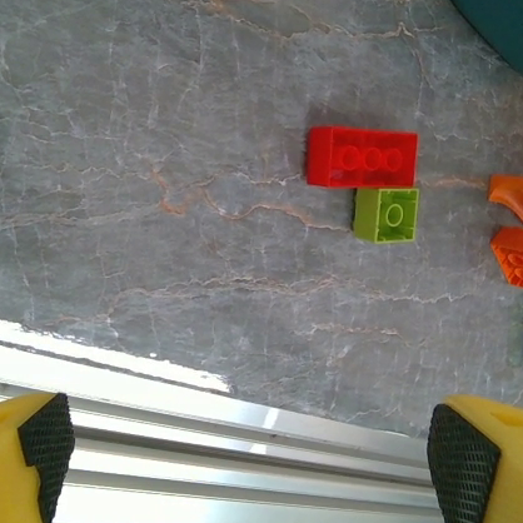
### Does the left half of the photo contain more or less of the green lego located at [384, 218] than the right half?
less

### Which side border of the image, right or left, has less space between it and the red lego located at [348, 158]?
right

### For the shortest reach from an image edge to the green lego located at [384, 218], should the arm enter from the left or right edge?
right

